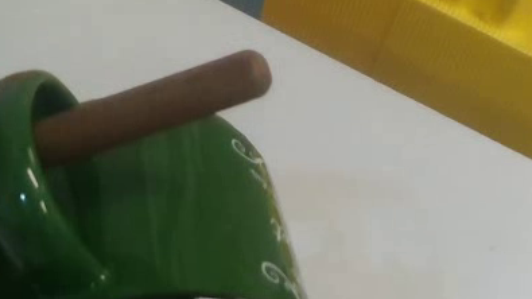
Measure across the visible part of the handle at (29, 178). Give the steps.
Real size ~ 4.5 cm
Edge pixels: (11, 76), (51, 294)
Size in pixels = sqrt((51 - 11)**2 + (294 - 76)**2) = 222 px
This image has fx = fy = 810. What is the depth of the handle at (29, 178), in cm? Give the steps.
Distance = focal length * real size / size in pixels = 810 * 4.5 / 222 = 16.4 cm
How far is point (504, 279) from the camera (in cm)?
53.4
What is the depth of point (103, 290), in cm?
16.0
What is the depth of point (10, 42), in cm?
55.2
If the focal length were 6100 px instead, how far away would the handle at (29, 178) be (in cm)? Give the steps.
Distance = focal length * real size / size in pixels = 6100 * 4.5 / 222 = 123.6 cm
